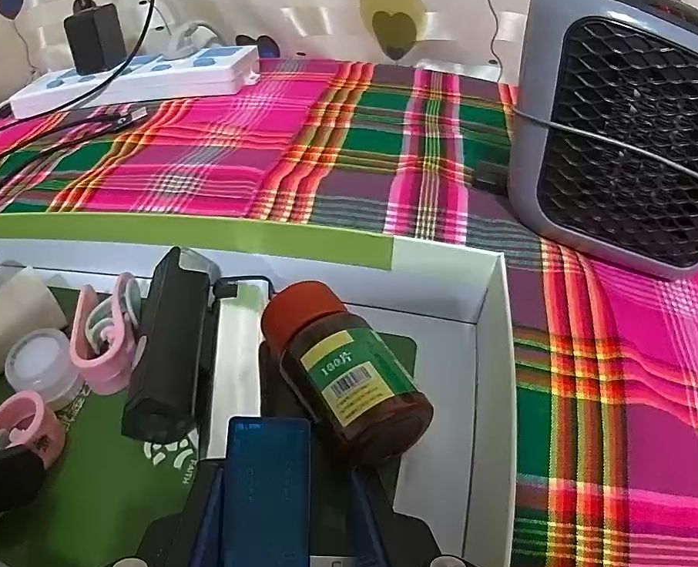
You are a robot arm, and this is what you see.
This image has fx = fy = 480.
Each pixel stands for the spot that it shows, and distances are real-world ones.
Distance (pixel [272, 367], pixel [488, 80]): 38.1cm.
distance between pixel [458, 71] and pixel [23, 287]: 40.4cm.
viewer distance to pixel [431, 38]: 39.7cm.
pixel [23, 287] camera range: 15.8cm.
pixel [3, 244] or pixel [2, 7] in front: Pixel [3, 244].
distance from camera to pixel [458, 71]: 41.5cm.
